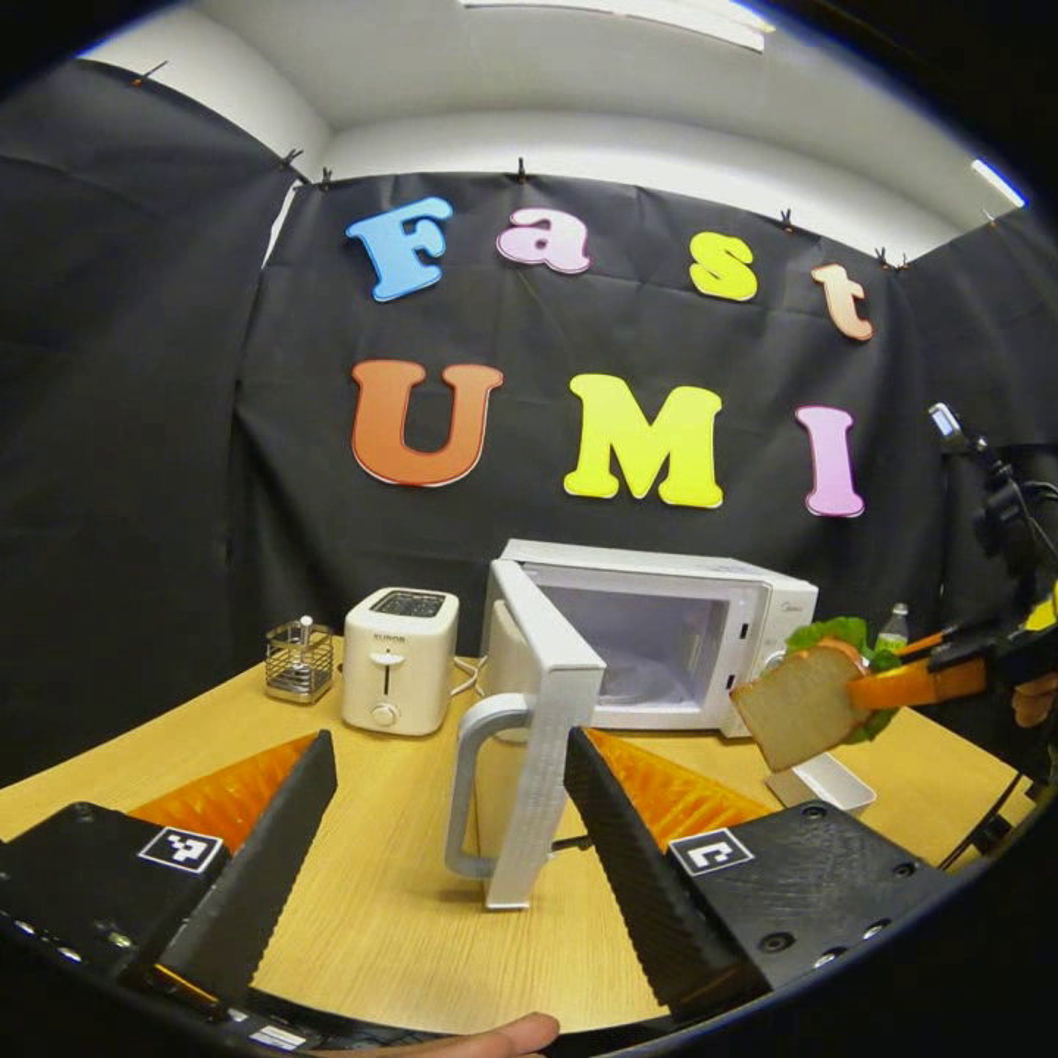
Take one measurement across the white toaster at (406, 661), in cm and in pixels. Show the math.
True size ≈ 12.3 cm
Edges: (343, 657), (453, 665)
Size in the image = √((453 − 343)² + (665 − 657)²) = 110 px
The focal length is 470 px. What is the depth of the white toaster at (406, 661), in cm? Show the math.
Distance from the camera = focal length × true size ÷ size in the image = 470 × 12.3 ÷ 110 = 52.6 cm
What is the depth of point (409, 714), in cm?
49.1
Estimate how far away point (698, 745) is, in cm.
47.9
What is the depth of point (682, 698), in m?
0.538
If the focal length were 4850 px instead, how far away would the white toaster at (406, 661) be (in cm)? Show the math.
Distance from the camera = focal length × true size ÷ size in the image = 4850 × 12.3 ÷ 110 = 542.3 cm
